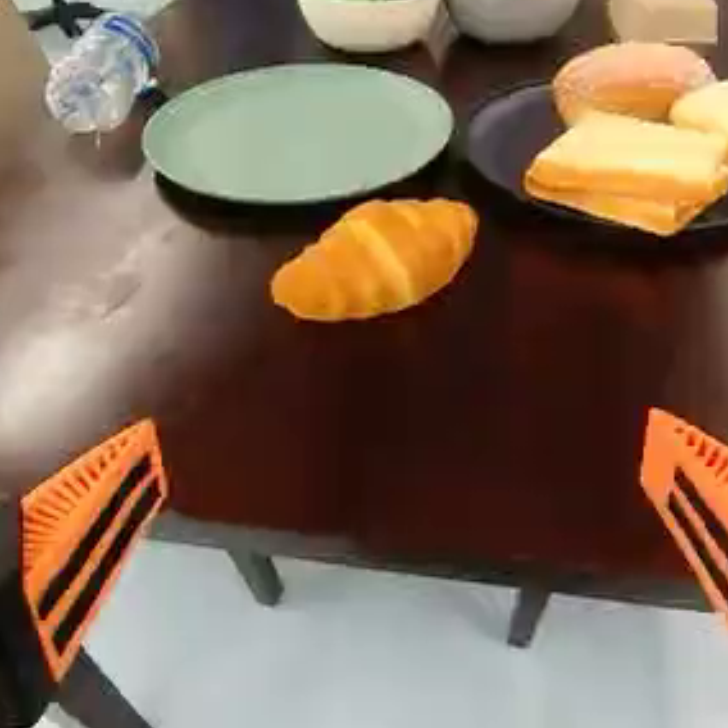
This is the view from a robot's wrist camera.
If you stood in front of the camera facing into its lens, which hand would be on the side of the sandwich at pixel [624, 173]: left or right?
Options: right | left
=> left
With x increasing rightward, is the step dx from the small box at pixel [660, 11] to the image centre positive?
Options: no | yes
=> no
